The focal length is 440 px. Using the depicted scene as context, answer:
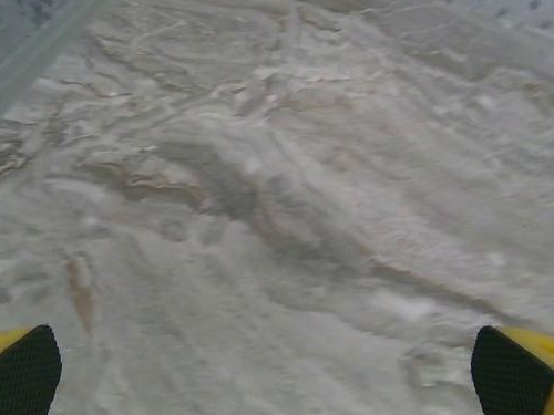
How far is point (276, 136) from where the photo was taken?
0.333m

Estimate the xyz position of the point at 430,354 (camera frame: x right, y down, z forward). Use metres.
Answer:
(0.087, 0.084, 0.254)

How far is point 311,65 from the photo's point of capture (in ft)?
1.280

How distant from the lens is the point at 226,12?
419 mm

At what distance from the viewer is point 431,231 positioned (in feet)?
0.999

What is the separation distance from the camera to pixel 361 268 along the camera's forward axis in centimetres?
27.9

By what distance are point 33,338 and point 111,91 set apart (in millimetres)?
287

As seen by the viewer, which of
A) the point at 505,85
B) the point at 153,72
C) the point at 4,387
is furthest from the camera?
the point at 505,85

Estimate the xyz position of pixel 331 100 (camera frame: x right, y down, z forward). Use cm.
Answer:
(4.6, -9.1, 36.8)

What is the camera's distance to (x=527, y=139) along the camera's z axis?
1.244 ft

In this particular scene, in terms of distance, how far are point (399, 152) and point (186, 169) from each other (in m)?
0.166

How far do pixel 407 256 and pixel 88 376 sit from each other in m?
0.201

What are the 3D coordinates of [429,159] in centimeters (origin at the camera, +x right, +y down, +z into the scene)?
(12.0, -3.8, 34.6)

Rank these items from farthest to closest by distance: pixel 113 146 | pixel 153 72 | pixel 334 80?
pixel 334 80
pixel 153 72
pixel 113 146

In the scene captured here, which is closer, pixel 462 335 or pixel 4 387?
pixel 4 387

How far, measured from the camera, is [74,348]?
0.223 m

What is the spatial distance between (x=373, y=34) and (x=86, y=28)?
275mm

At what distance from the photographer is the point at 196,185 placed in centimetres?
29.4

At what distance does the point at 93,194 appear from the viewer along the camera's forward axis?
276 millimetres

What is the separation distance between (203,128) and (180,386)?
0.183 metres

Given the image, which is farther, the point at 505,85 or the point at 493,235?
the point at 505,85

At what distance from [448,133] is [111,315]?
0.967ft

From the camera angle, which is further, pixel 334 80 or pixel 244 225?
pixel 334 80
